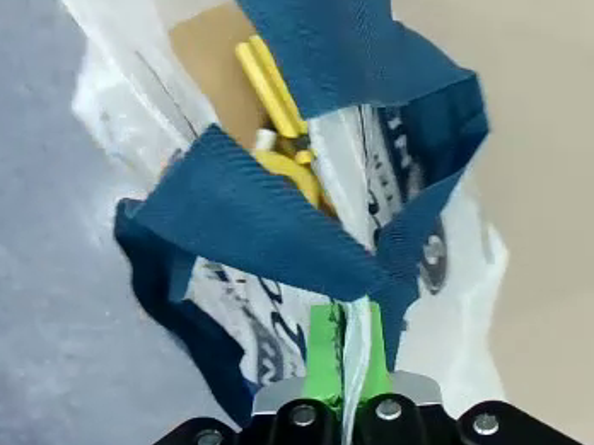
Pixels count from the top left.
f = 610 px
1. Can you tell how far the surface at (33, 316) is from the camera?
The surface at (33, 316) has a depth from the camera of 145.0 cm.
2. I want to know how far the surface at (482, 171) is from the camera.
The camera's distance to the surface at (482, 171) comes out to 39.6 cm.
3. Tell me the distance from the camera to the surface at (567, 341).
The camera's distance to the surface at (567, 341) comes out to 41.8 cm.
4. Find the distance between the surface at (477, 43) and the camera.
The z-distance from the camera to the surface at (477, 43) is 37.5 cm.
